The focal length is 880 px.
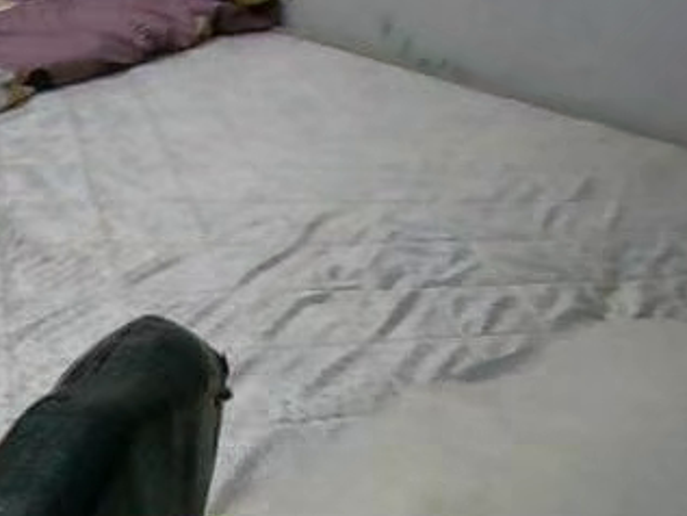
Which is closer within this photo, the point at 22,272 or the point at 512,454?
the point at 512,454

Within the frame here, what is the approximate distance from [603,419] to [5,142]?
33.46 inches

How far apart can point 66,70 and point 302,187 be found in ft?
1.379

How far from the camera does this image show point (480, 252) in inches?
38.38

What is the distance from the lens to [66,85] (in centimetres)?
127.6

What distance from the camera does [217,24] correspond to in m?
1.554

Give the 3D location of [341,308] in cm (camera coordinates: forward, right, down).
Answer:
(84.0, -0.1, 4.9)

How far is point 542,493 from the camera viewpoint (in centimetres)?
39.2

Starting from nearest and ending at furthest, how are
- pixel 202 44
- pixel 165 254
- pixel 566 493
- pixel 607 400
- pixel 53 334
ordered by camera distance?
1. pixel 566 493
2. pixel 607 400
3. pixel 53 334
4. pixel 165 254
5. pixel 202 44

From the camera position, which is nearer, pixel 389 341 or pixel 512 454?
pixel 512 454

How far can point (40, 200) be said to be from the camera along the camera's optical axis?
966mm

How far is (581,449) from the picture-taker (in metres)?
0.423

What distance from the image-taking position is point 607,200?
1.146m

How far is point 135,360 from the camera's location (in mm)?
88

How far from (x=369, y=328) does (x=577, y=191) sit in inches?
18.43

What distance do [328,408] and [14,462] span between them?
64.9 centimetres

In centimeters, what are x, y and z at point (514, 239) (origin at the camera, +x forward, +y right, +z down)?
(101.2, 19.7, -2.0)

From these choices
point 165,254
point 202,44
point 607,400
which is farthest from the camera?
point 202,44

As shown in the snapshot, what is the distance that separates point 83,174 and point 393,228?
349 millimetres

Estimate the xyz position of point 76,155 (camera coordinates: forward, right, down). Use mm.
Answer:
(1076, -305, -116)

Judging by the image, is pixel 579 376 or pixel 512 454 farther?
pixel 579 376

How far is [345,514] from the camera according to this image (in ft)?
1.276

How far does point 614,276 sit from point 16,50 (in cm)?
85.8
